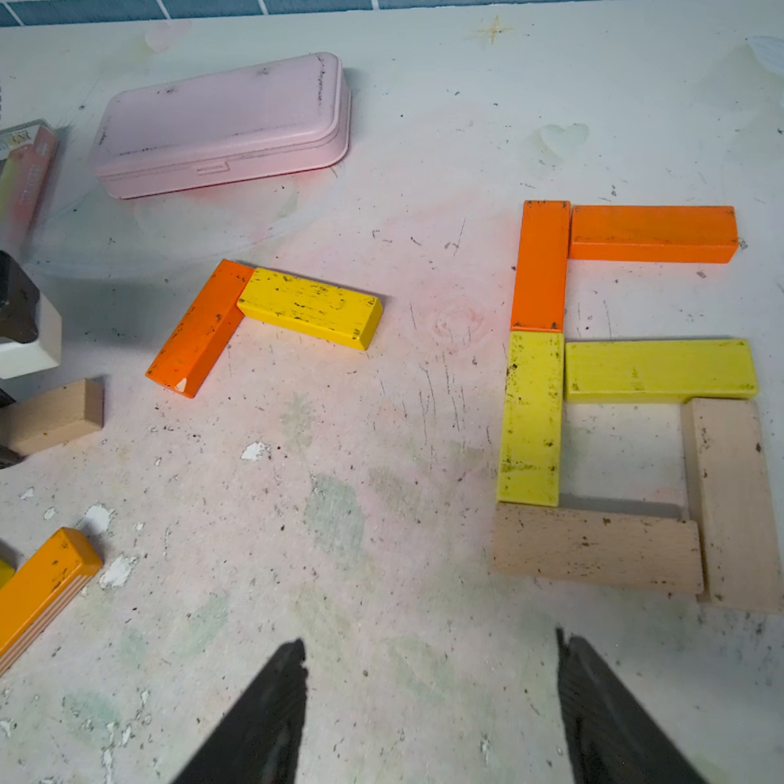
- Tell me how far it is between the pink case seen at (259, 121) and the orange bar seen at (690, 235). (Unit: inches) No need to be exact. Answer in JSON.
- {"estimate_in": 12}
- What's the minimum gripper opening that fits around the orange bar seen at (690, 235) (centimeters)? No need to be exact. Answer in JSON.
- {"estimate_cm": 3}
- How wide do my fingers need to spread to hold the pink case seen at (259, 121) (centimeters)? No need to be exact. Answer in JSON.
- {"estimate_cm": 9}
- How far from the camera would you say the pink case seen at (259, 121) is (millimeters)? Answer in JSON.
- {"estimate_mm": 322}
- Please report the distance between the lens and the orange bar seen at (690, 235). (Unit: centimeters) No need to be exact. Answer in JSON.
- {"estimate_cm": 25}
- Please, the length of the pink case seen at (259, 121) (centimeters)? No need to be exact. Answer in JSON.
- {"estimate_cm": 20}
